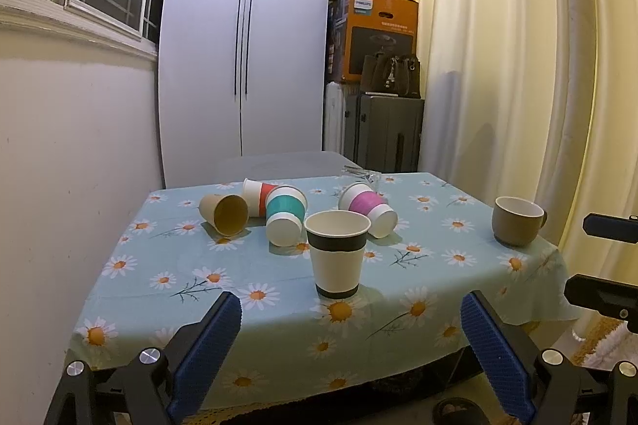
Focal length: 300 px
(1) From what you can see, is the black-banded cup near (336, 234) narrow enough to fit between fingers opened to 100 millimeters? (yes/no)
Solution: Yes.
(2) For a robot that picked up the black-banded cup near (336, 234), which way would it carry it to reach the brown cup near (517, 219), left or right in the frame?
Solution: Right.
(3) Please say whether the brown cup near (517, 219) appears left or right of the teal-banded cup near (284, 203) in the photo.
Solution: Right.
